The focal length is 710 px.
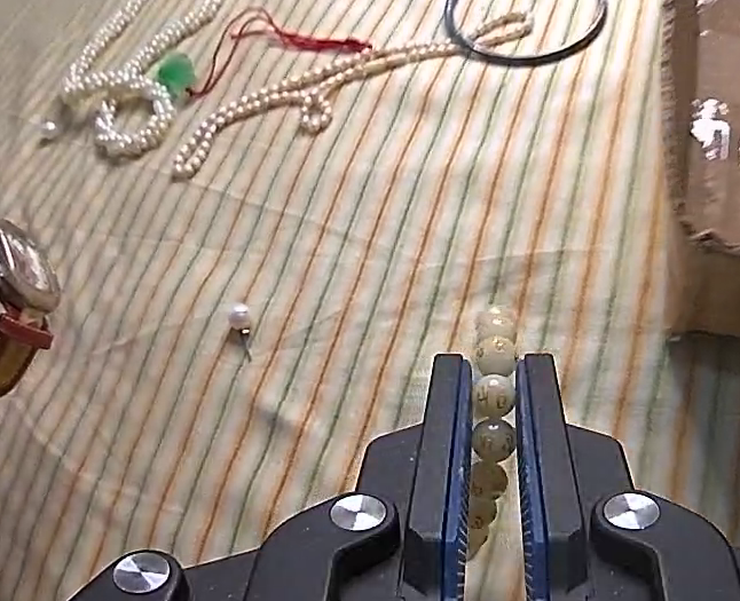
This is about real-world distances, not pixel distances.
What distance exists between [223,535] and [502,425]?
0.12 meters

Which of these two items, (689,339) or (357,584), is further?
(689,339)

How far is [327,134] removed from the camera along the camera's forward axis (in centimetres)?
26.8

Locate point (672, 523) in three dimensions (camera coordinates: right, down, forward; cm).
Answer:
(3.3, 2.7, 7.3)

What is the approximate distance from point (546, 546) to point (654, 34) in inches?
9.45

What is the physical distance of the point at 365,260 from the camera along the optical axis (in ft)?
0.79

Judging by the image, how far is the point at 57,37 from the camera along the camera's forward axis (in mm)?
353

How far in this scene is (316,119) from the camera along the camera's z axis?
273 millimetres

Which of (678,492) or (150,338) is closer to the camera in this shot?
(678,492)

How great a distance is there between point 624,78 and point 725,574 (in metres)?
0.22

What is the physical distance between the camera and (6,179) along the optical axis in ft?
1.01

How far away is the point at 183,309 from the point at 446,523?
0.19 meters

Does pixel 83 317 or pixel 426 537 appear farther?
pixel 83 317

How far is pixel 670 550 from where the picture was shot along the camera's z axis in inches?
2.70

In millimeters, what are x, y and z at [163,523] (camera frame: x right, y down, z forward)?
(-68, 73, 215)

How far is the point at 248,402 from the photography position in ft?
0.74

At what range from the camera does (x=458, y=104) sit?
0.855ft

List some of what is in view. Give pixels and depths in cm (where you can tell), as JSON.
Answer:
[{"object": "watch case", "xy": [21, 275], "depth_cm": 18.4}, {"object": "black ring", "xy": [530, 12]}, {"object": "cream bead bracelet", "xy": [493, 418]}]
